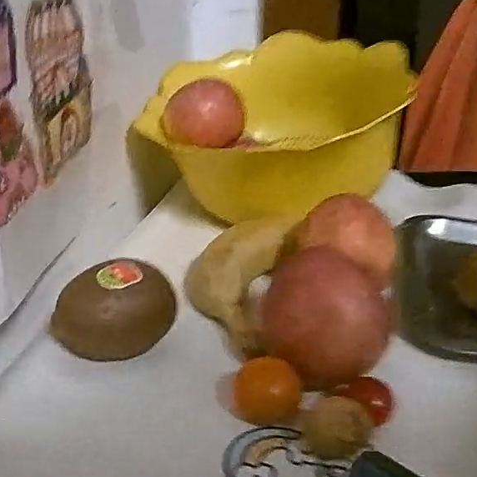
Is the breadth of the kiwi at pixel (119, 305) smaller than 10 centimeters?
Yes
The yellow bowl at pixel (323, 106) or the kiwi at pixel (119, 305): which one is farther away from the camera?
The yellow bowl
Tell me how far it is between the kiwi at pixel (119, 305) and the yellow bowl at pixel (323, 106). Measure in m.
0.325 meters
